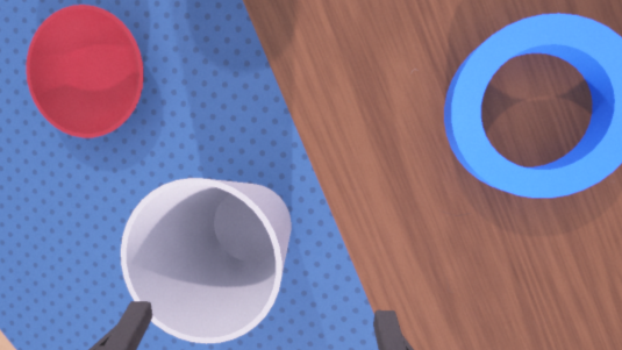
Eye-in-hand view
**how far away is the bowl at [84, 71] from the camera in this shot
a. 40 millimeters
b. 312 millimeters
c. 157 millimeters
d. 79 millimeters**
b

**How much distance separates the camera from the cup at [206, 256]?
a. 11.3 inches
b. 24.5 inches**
a

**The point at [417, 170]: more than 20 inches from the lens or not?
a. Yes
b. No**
b

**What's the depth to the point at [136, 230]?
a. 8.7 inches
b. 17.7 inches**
a

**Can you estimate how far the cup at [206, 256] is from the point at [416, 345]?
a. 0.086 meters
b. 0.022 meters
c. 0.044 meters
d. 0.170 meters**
d

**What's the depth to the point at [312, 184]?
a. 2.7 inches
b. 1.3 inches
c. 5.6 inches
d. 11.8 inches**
d

